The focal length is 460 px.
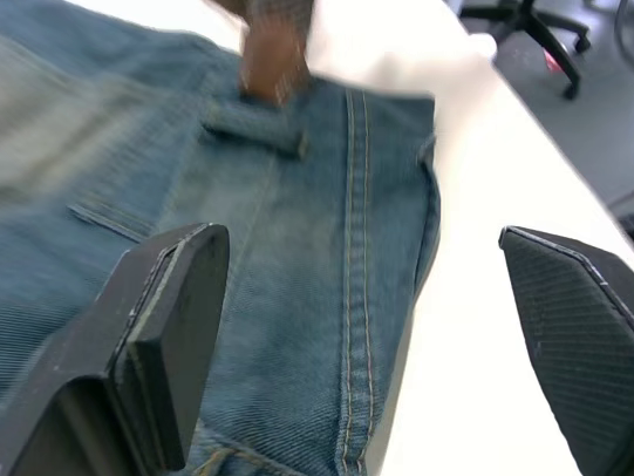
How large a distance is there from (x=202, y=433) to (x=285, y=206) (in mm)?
111

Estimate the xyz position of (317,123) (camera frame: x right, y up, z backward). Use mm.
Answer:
(0, 68, -274)

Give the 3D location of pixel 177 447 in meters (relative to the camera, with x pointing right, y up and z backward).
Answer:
(-0.021, -0.031, -0.068)

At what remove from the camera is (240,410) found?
0.163 meters

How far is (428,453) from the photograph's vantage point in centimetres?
16.2

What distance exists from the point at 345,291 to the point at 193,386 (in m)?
0.129

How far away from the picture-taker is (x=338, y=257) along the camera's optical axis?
0.211 meters

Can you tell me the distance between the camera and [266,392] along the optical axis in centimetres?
16.8

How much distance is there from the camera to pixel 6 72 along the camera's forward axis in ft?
1.022

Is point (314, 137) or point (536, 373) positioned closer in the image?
point (536, 373)

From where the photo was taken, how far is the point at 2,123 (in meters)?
0.277

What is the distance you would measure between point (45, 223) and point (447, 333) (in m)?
0.189

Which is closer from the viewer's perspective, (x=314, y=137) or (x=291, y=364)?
(x=291, y=364)

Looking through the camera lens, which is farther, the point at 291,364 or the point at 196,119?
the point at 196,119

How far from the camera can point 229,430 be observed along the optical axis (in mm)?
160

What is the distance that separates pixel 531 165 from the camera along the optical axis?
0.269 metres

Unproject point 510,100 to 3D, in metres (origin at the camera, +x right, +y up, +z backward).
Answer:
(0.134, 0.096, -0.315)

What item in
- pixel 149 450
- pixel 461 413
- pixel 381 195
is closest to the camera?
pixel 149 450

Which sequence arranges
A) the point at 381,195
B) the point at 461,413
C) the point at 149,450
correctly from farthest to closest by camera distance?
the point at 381,195 > the point at 461,413 > the point at 149,450

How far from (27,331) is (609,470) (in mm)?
189

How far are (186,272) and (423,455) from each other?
12.8 centimetres

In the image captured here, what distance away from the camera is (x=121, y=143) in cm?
26.1

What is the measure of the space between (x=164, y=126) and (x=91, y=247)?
0.097m
